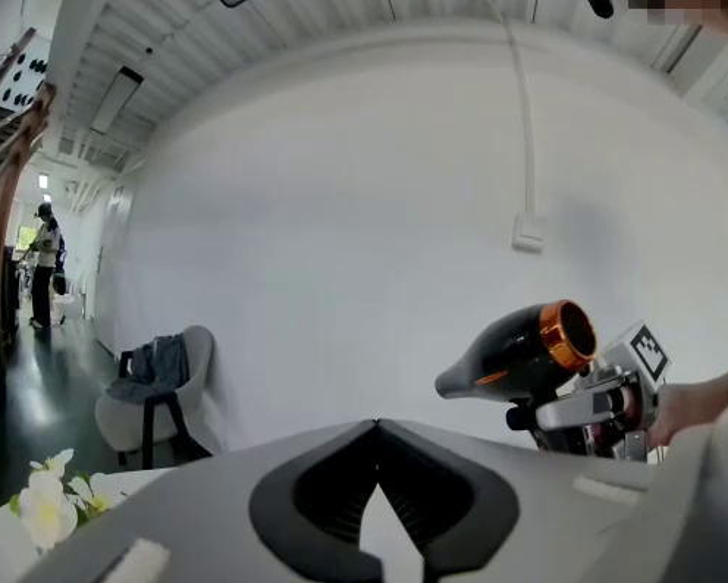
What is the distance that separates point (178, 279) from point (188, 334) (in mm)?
353

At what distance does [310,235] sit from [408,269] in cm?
37.0

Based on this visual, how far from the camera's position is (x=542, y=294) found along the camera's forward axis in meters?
0.501

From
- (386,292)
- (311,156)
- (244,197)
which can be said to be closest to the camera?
(386,292)

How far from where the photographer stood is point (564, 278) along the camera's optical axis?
1.577 feet

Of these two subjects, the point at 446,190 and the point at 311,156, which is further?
the point at 311,156

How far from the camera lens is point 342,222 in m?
0.730

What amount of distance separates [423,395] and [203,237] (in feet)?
4.082

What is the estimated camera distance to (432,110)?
25.70 inches

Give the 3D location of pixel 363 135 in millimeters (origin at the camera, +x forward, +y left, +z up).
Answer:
(736, 10, 571)

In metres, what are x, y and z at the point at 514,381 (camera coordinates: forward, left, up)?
(0.158, -0.131, -0.076)

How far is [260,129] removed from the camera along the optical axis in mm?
948

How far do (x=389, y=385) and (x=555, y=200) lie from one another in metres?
0.753

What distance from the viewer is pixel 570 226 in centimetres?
48.2

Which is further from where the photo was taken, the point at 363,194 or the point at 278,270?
the point at 278,270

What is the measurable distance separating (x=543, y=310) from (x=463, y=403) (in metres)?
0.524

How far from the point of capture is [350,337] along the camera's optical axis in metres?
0.690

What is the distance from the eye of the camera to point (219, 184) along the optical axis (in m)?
1.014

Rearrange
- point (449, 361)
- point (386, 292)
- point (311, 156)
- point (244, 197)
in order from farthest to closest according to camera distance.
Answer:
point (244, 197) → point (311, 156) → point (386, 292) → point (449, 361)

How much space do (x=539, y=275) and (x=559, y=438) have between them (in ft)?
1.697

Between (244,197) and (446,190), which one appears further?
(244,197)

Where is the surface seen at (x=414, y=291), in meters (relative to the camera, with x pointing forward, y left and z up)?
(0.629, -0.146, 0.001)

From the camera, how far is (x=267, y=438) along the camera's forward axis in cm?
79.4
